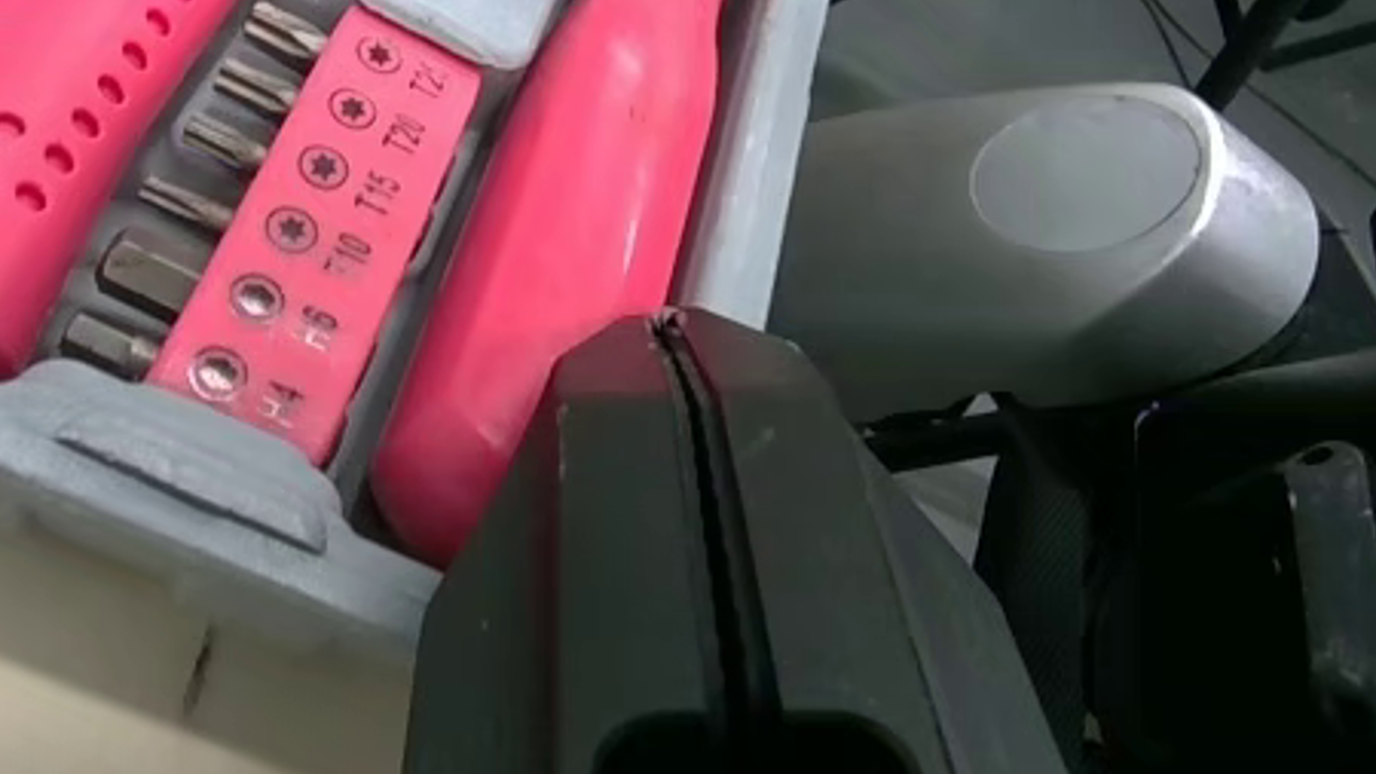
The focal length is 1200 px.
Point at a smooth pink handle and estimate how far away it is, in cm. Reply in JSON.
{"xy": [570, 243], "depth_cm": 11.6}
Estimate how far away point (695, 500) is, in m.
0.07
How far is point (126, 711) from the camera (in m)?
0.10
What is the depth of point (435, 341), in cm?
10.8
